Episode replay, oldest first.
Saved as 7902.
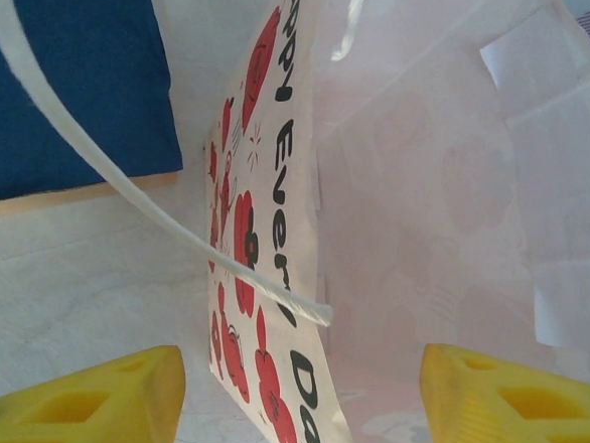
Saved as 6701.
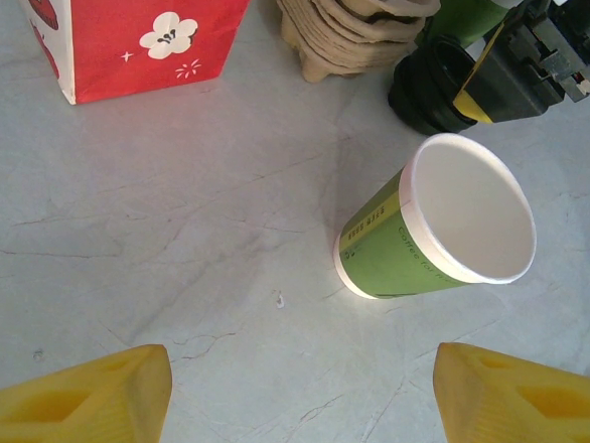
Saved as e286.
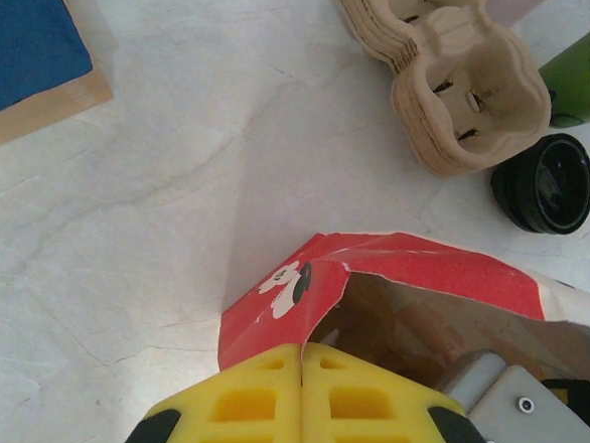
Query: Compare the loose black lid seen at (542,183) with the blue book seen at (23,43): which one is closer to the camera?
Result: The blue book.
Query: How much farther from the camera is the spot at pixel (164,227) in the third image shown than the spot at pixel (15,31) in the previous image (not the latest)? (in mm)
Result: 68 mm.
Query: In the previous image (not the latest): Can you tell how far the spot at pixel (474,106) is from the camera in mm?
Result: 297 mm.
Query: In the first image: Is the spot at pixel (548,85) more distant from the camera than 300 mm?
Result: No.
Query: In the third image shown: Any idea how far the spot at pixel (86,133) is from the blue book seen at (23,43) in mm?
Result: 73 mm.
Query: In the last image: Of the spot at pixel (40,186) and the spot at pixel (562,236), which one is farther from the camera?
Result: The spot at pixel (562,236).
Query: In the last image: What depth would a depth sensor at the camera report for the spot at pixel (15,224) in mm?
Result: 306 mm.
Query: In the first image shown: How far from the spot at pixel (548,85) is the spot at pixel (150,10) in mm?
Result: 292 mm.
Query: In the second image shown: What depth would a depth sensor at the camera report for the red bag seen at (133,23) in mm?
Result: 217 mm.
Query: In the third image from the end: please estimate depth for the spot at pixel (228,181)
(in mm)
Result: 223 mm.
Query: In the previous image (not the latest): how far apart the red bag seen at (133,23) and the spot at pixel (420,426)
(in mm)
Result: 312 mm.
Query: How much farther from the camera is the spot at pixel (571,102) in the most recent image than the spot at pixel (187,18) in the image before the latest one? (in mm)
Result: 107 mm.
